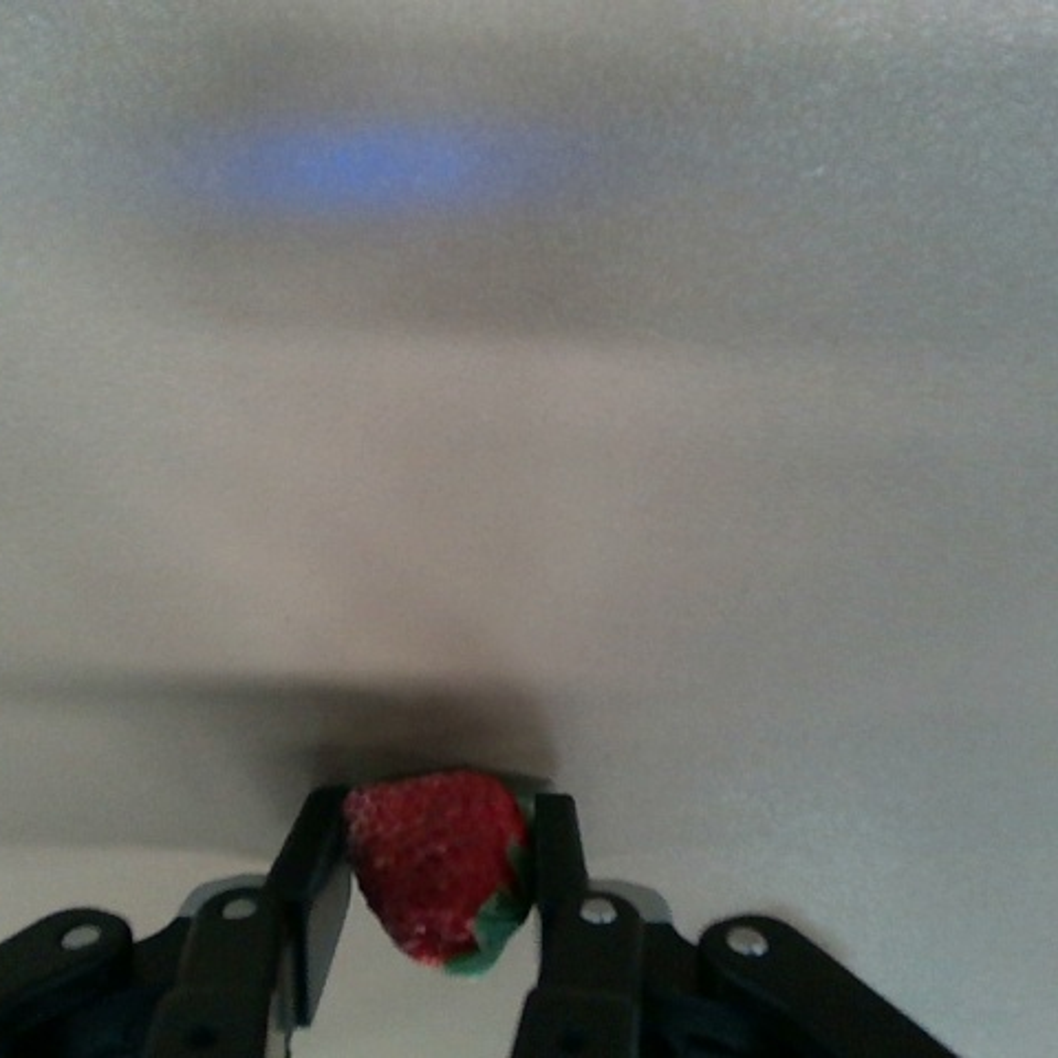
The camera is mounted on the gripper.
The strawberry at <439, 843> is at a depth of 129mm.
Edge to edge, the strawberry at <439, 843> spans 26mm.
